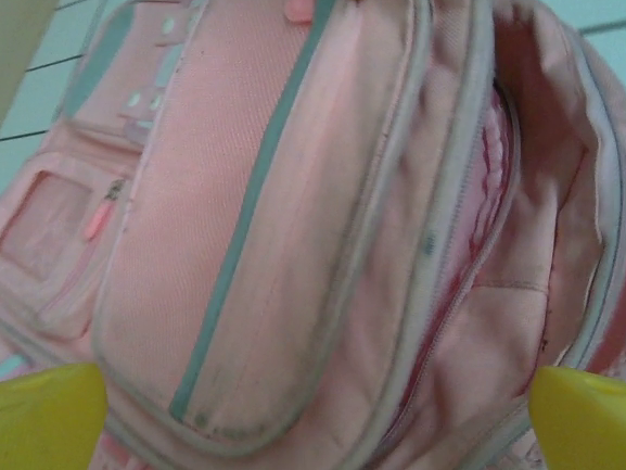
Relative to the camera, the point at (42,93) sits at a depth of 475 millimetres.
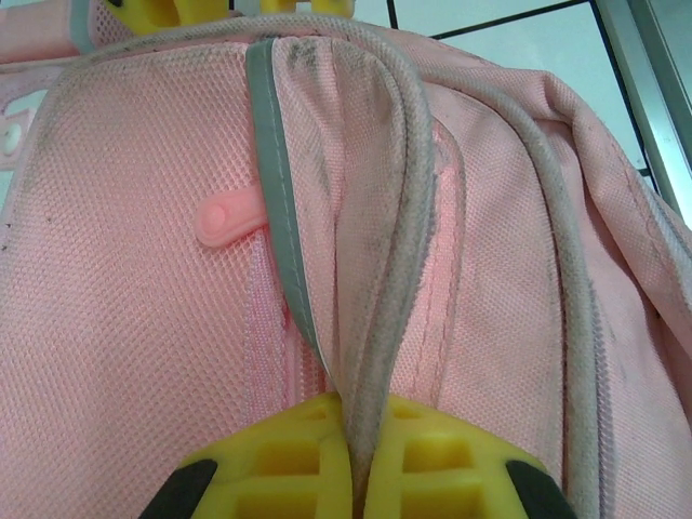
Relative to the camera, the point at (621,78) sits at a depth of 201 millimetres.
